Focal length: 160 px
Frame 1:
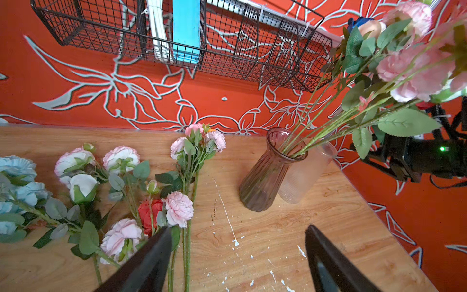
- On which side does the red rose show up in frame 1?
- Left.
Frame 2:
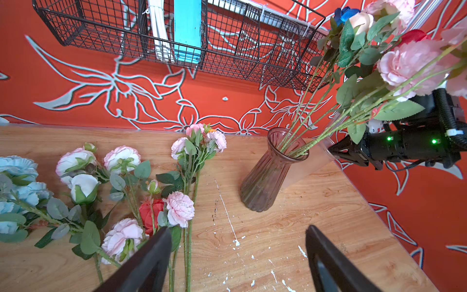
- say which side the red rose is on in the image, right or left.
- Left.
